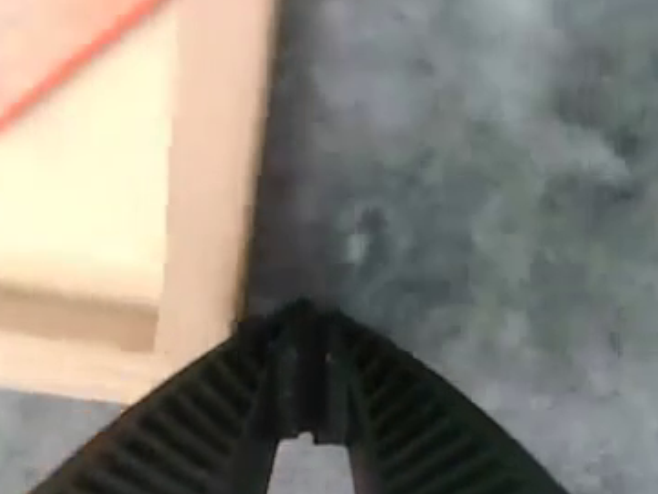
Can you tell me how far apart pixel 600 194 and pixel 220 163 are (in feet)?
0.16

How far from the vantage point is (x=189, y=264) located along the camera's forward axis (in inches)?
4.47

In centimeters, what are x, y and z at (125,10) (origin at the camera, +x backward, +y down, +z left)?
(-9.9, -2.8, 2.4)

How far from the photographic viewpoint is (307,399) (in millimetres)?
121

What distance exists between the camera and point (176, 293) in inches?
4.57

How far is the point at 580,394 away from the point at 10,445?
0.296ft

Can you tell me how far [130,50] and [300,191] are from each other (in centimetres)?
2.8

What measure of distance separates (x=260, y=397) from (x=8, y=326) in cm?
3.9

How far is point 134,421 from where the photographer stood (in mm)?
103

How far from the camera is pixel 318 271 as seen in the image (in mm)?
117

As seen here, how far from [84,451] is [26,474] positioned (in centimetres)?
4.9

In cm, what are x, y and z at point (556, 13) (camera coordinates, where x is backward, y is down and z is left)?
(-9.6, -2.8, -2.7)

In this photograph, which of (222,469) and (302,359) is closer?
(222,469)

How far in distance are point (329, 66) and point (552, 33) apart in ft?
0.09

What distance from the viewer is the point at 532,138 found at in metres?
0.10

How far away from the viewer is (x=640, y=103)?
0.10 m

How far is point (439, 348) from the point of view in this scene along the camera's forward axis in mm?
122

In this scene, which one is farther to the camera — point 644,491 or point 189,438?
point 644,491

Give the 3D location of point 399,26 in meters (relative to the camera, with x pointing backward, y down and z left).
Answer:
(-0.098, -0.027, -0.009)

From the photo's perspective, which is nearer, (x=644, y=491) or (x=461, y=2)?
(x=461, y=2)

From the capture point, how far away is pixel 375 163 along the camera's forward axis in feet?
0.35
